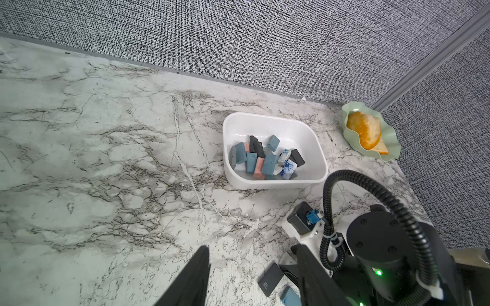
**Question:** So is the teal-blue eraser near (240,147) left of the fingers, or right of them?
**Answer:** left

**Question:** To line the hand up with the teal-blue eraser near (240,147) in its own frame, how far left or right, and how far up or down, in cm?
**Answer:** Shift 2.1 centimeters to the left and 7.1 centimeters down.

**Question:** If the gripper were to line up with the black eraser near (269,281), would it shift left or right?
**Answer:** Hmm, right.

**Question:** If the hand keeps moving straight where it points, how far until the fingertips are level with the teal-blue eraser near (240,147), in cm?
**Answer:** 29.2 centimeters from the fingertips.

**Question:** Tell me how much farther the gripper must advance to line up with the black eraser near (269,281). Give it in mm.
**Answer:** About 111 millimeters.

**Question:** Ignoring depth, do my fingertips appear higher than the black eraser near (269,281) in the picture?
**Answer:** Yes.

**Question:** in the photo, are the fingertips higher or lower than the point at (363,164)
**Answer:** The fingertips are lower in the photo.

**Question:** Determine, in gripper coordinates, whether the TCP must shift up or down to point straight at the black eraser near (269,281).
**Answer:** To aim directly at the black eraser near (269,281), the end effector must shift, in its own frame, down.

